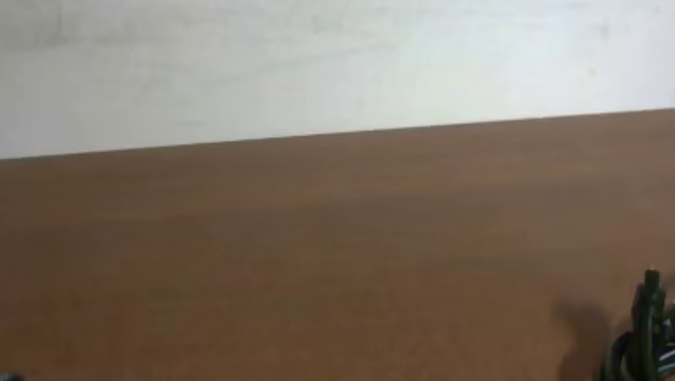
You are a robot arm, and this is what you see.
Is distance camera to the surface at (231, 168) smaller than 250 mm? no
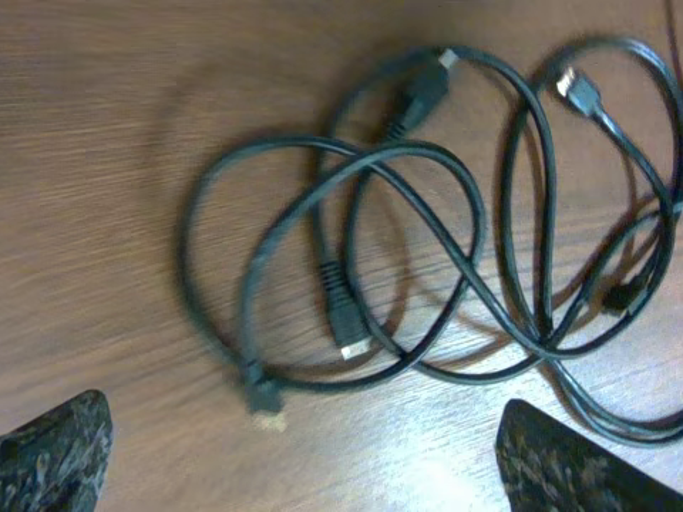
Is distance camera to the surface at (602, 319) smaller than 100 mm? no
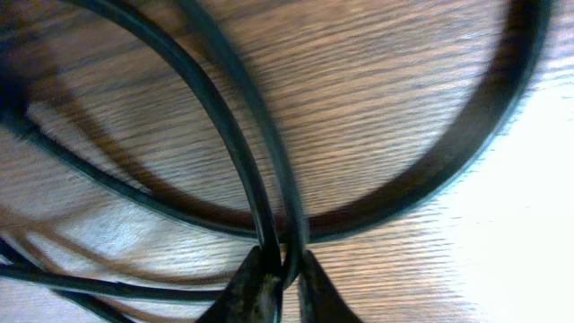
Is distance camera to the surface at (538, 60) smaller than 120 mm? yes
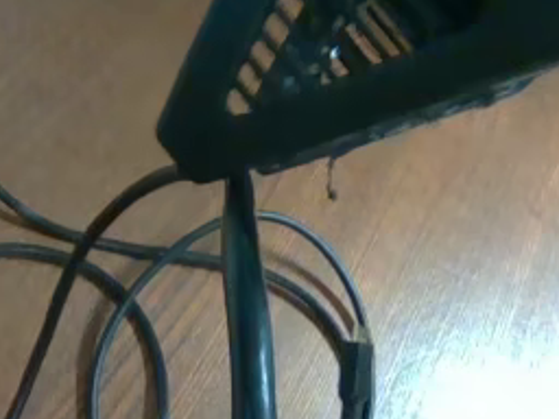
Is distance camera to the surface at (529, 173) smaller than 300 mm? no
